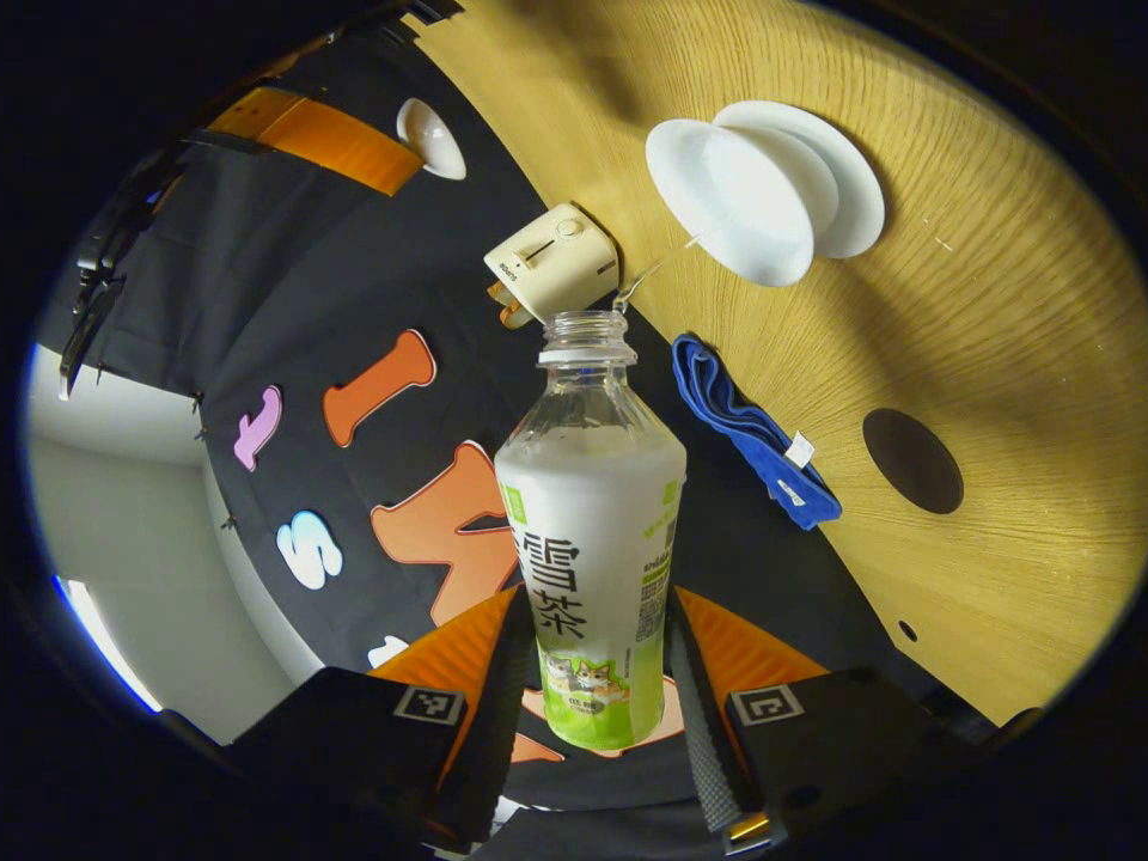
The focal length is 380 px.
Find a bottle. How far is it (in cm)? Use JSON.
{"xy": [588, 458], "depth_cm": 8.8}
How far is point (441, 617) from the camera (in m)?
0.580
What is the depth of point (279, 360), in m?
0.737
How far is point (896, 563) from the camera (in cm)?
31.3
